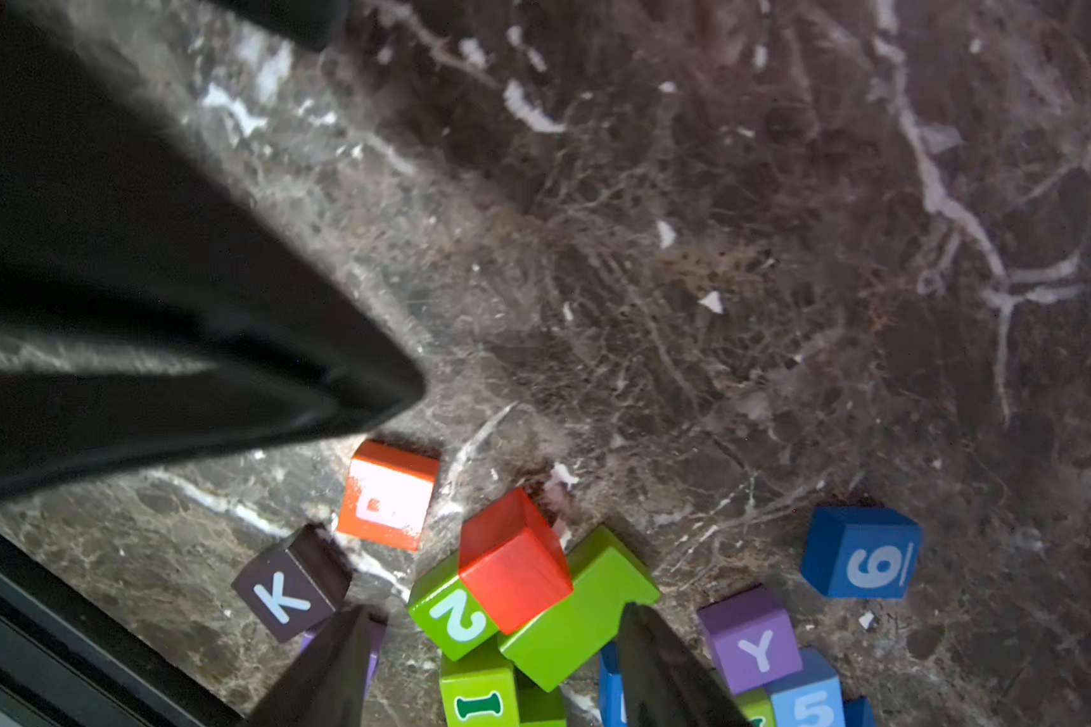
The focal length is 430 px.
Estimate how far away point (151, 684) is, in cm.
17.7
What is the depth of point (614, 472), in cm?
16.3
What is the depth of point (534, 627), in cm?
15.9
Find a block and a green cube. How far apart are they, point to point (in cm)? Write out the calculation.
Block: at (862, 542), depth: about 15.5 cm
Green cube: at (550, 647), depth: about 16.1 cm
Offset across the image: about 12.0 cm
Depth offset = 16.1 - 15.5 = 0.6 cm
Total distance = sqrt(offset across the image^2 + depth offset^2) = sqrt(12.0^2 + 0.6^2) = 12.0 cm
